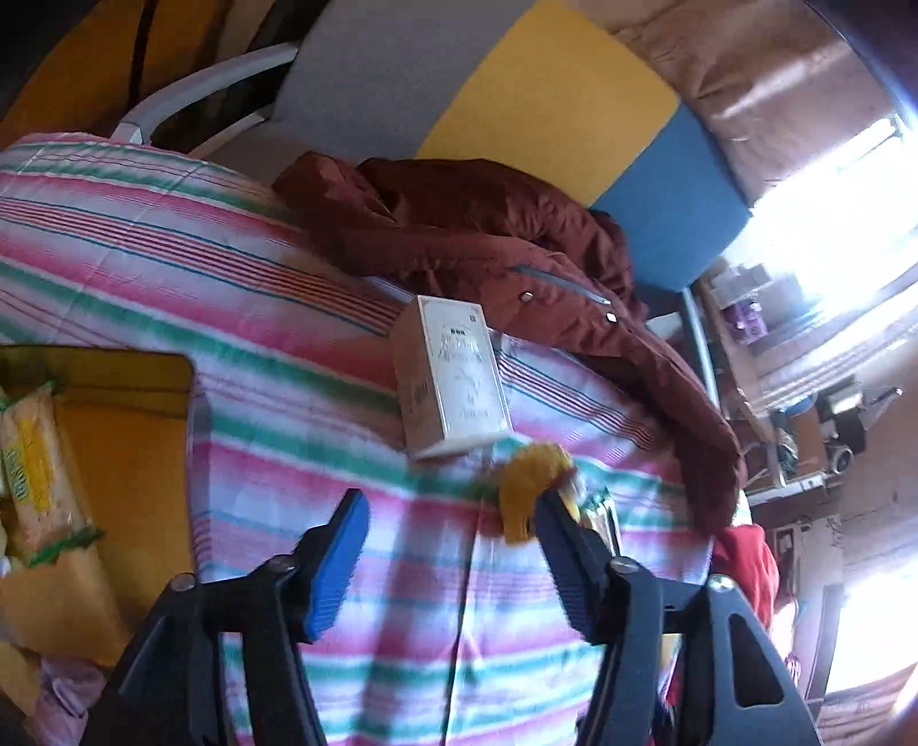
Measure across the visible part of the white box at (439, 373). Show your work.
Physical span: about 6.6 cm
Endpoints: (397, 381), (496, 364)
Apparent span = sqrt((496 - 397)^2 + (381 - 364)^2) = 100 px
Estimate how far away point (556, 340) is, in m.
0.315
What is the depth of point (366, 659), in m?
0.171
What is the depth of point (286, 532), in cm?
17.4
